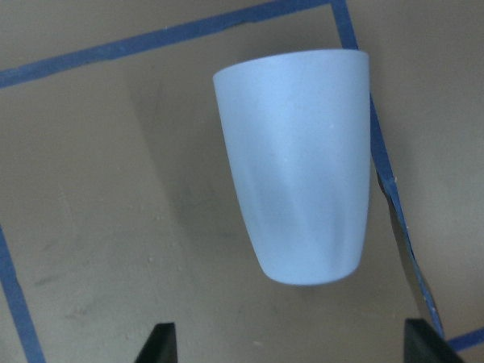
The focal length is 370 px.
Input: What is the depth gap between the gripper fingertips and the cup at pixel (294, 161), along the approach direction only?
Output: 0.9 inches
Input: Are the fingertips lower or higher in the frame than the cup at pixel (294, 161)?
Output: lower
